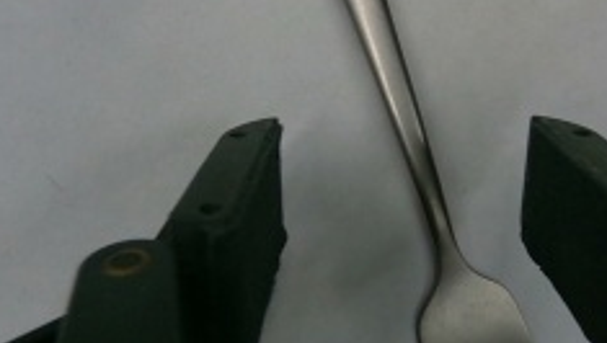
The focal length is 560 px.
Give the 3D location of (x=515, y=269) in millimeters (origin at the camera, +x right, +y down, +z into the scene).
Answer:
(47, 22, 121)

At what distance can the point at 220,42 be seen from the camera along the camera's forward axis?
12.1 centimetres

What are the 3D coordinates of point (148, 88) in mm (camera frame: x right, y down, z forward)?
(-33, -18, 122)

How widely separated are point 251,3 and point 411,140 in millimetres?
46

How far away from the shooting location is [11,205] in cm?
12.4

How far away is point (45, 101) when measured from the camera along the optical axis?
0.403 ft

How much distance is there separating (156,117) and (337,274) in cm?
5.1

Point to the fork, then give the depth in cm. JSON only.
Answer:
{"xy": [380, 29], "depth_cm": 11.9}

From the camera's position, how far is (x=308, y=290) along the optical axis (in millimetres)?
123

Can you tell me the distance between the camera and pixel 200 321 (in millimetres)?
71

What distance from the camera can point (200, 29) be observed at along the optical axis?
0.121 m

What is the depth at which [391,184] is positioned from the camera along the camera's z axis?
0.121 m

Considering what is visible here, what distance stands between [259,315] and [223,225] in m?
0.019

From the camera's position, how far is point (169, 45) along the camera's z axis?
121 mm
